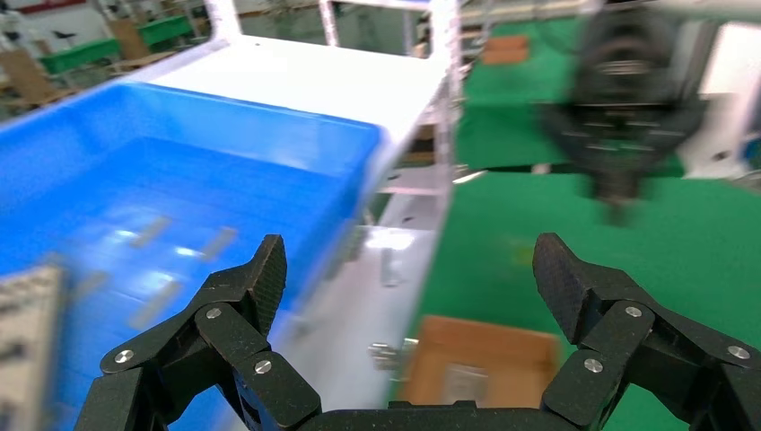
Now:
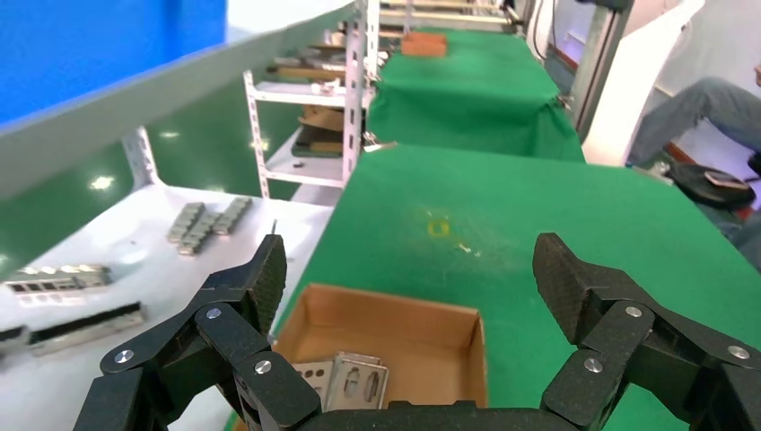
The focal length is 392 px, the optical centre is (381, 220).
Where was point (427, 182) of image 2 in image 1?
[513, 211]
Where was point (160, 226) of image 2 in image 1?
hidden
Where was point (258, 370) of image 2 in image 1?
on the gripper
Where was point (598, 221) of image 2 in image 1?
[678, 242]
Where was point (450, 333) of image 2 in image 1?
[535, 353]
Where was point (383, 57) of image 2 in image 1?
[465, 71]
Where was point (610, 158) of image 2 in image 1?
[722, 139]
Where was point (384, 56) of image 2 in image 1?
[466, 69]
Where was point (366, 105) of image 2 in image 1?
[452, 121]
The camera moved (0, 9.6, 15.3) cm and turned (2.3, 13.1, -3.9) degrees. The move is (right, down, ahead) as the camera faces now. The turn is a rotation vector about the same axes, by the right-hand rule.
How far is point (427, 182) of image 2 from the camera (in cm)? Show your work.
Match in image 1: (513, 211)
Lens distortion: small
With the camera's turn undone = (513, 211) rotated by (-2.3, -13.1, 3.9) degrees = (419, 232)
Shift in y = 232 - 182 = 50 px
Pixels from centre = 232 - 220 = 12 px
Depth = (focal length × move down - pixels from centre × move ahead) / shift = (392 × 9.6 - 12 × 15.3) / 50 = (3763.2 - 183.6) / 50 = 3579.6 / 50 = 71.6 cm
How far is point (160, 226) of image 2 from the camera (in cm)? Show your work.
Match in image 1: hidden, so can't triangulate
Depth ≈ 74.0 cm
